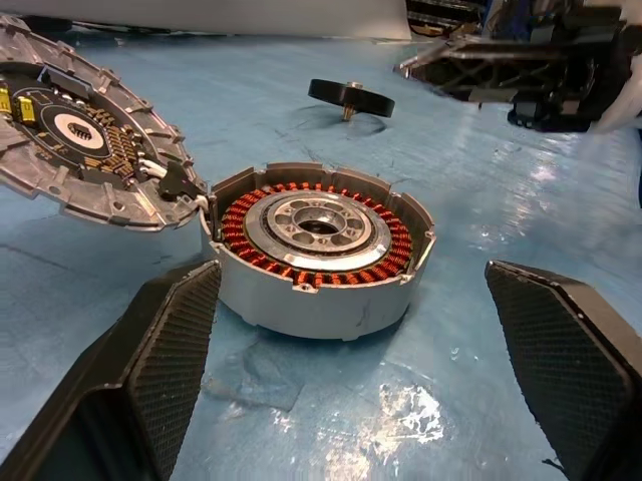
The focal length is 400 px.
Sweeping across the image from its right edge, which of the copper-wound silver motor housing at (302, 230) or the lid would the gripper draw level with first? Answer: the copper-wound silver motor housing
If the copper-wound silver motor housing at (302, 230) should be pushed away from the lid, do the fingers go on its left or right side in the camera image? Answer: left
